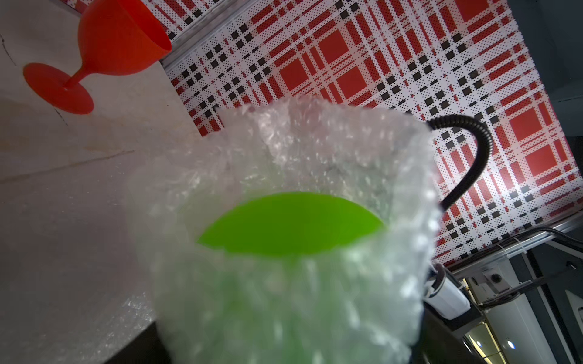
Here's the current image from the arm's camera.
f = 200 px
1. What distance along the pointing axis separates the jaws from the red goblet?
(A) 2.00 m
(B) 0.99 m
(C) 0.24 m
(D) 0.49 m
(C) 0.24 m
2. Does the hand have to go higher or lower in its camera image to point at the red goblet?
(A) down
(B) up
(B) up
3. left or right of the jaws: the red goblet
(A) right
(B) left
(B) left
